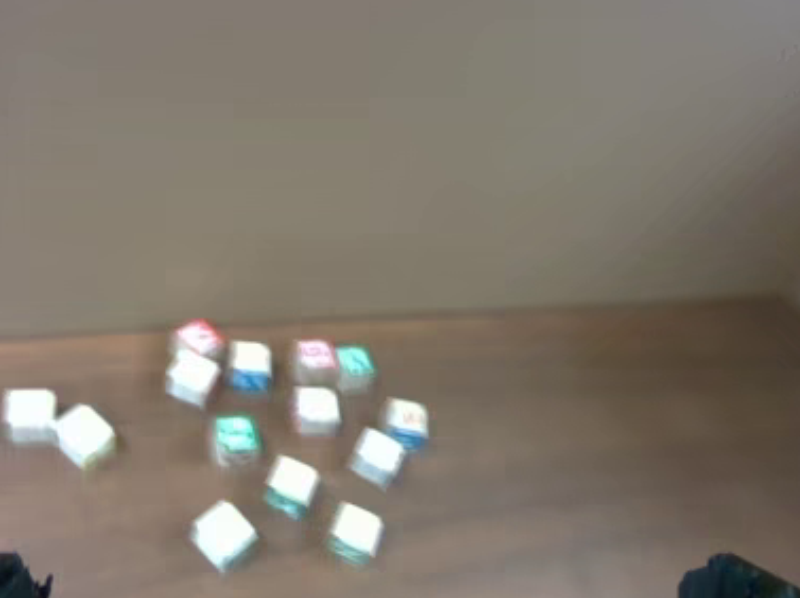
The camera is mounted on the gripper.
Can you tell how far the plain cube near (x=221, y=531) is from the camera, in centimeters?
50.0 cm
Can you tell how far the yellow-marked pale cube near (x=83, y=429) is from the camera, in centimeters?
52.1 cm
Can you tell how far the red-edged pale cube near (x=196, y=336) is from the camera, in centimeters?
60.0 cm
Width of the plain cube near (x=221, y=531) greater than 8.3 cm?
No
